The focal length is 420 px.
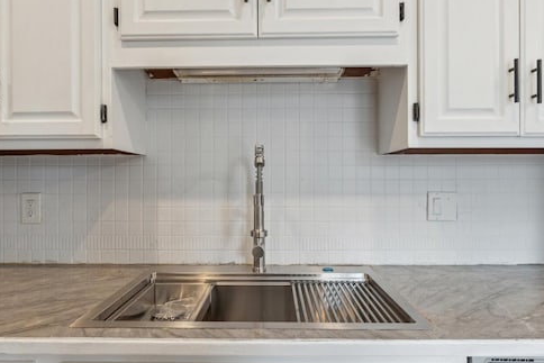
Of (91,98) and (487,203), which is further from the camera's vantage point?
(487,203)

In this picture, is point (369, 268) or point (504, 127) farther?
point (369, 268)

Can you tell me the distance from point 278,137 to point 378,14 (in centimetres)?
55

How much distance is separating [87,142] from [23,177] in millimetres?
508

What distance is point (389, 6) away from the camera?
1.23 meters

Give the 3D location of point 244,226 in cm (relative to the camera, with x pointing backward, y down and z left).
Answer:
(-156, 17, 10)

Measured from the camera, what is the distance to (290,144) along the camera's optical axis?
157 cm

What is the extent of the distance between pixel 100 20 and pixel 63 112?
0.29 meters

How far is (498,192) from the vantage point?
156cm

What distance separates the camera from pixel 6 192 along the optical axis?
1565mm

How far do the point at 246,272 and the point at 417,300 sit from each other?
0.59m

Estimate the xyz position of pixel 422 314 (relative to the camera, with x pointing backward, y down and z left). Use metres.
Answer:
(-1.01, 0.33, -0.37)

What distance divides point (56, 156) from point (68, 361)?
0.93m

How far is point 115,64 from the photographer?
1245 millimetres

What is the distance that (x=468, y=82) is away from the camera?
4.00ft

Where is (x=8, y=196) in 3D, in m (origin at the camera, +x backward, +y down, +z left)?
(-1.56, 0.06, 1.00)

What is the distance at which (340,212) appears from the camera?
1560 millimetres

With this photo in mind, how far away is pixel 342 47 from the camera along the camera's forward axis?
4.07ft

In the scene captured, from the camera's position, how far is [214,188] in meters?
1.57

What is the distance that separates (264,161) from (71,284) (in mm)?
753

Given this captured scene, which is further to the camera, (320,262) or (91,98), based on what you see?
(320,262)
